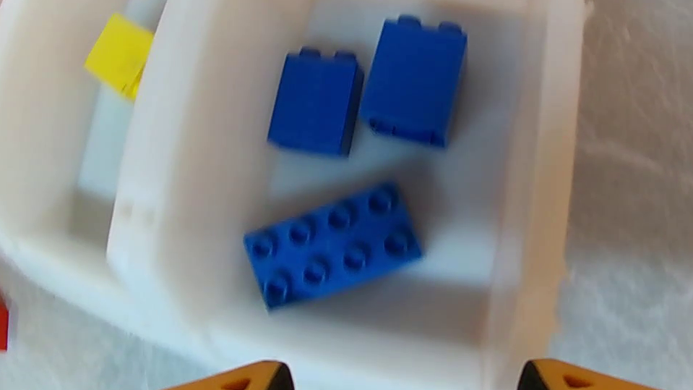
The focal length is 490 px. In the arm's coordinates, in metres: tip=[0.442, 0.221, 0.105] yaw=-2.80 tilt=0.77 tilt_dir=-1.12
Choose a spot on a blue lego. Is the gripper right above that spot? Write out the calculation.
Blue lego: pixel (358, 239)
Spot straight below the gripper: (426, 321)
Gap right in the picture ≈ -0.023 m
Gap up in the picture ≈ 0.033 m
Picture right, in the arm's axes = (cos(yaw), sin(yaw)) = (cos(-2.80), sin(-2.80)) = (-0.942, -0.335)
Picture up, in the arm's axes = (-sin(yaw), cos(yaw)) = (0.335, -0.942)
Move = gap right × picture right + gap up × picture up = -0.023 × (-0.942, -0.335) + 0.033 × (0.335, -0.942) = (0.033, -0.023) m
Goal = tip + move = (0.442, 0.221) + (0.033, -0.023) = (0.475, 0.198) m
Distance to move = √(0.033² + (-0.023)²) = 0.040 m
Lined up (within 0.02 m)? 0.040 ≥ 0.02, so no
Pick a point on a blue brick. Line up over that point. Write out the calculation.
Blue brick: pixel (316, 105)
Spot straight below the gripper: (426, 321)
Gap right in the picture ≈ -0.041 m
Gap up in the picture ≈ 0.085 m
Picture right, in the arm's axes = (cos(yaw), sin(yaw)) = (cos(-2.80), sin(-2.80)) = (-0.942, -0.335)
Picture up, in the arm's axes = (-sin(yaw), cos(yaw)) = (0.335, -0.942)
Move = gap right × picture right + gap up × picture up = -0.041 × (-0.942, -0.335) + 0.085 × (0.335, -0.942) = (0.067, -0.066) m
Goal = tip + move = (0.442, 0.221) + (0.067, -0.066) = (0.509, 0.155) m
Distance to move = √(0.067² + (-0.066)²) = 0.094 m
Already lined up (within 0.02 m)? 0.094 ≥ 0.02, so no
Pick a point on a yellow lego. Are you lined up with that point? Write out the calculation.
Yellow lego: pixel (117, 58)
Spot straight below the gripper: (426, 321)
Gap right in the picture ≈ -0.138 m
Gap up in the picture ≈ 0.110 m
Picture right, in the arm's axes = (cos(yaw), sin(yaw)) = (cos(-2.80), sin(-2.80)) = (-0.942, -0.335)
Picture up, in the arm's axes = (-sin(yaw), cos(yaw)) = (0.335, -0.942)
Move = gap right × picture right + gap up × picture up = -0.138 × (-0.942, -0.335) + 0.110 × (0.335, -0.942) = (0.167, -0.057) m
Goal = tip + move = (0.442, 0.221) + (0.167, -0.057) = (0.609, 0.164) m
Distance to move = √(0.167² + (-0.057)²) = 0.176 m
Lined up (within 0.02 m)? 0.176 ≥ 0.02, so no
